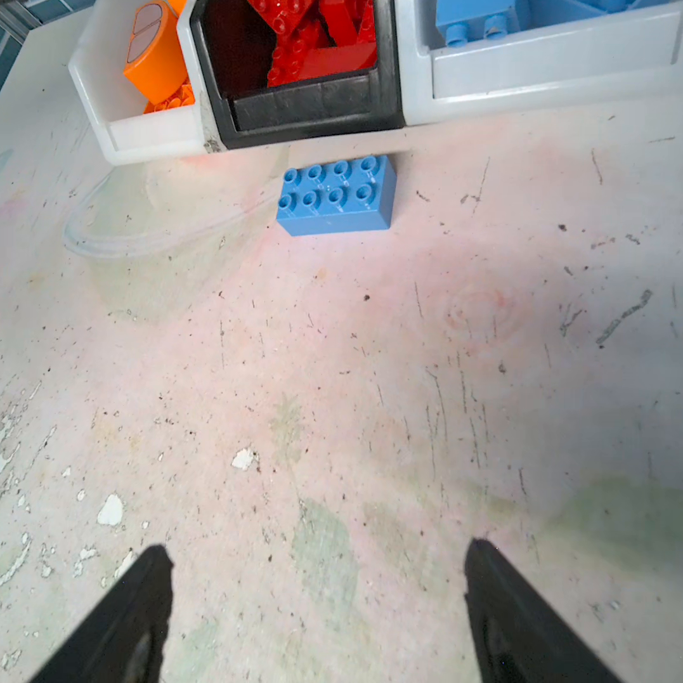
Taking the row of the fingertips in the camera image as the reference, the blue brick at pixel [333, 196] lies above it.
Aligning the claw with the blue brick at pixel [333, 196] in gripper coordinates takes 0.013 m to the right and 0.038 m up.
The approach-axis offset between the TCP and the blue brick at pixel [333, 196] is 0.176 m.
